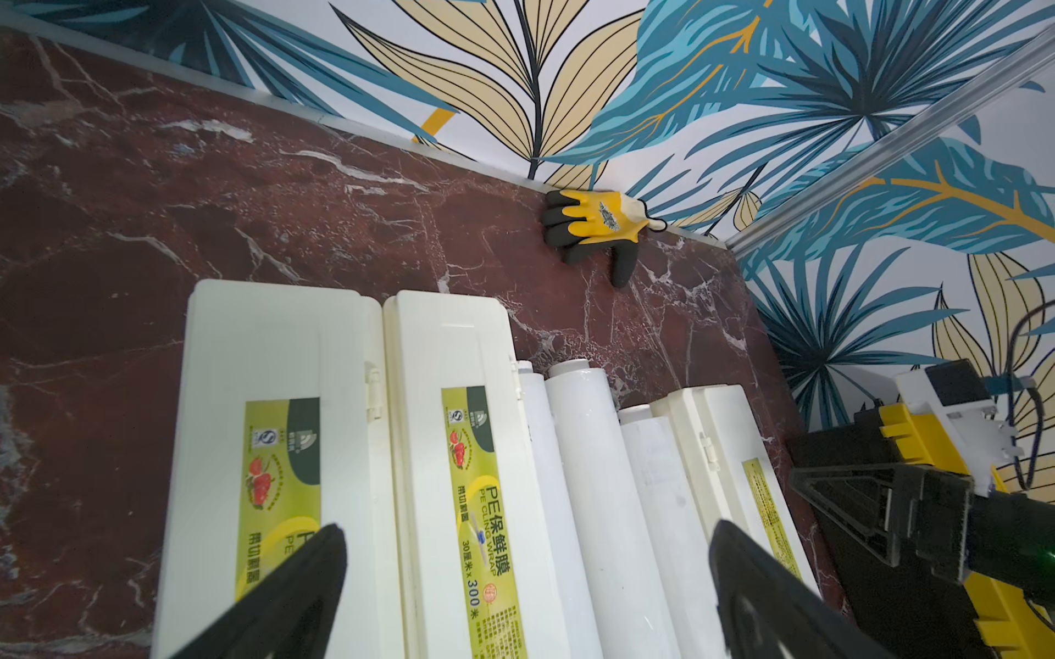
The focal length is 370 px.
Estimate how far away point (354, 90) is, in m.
0.372
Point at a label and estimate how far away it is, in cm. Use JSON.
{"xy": [492, 607], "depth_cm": 19.1}
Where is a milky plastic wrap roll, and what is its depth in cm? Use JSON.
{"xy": [632, 614], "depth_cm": 27.2}
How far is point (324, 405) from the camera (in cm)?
18.5
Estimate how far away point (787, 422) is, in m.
0.619
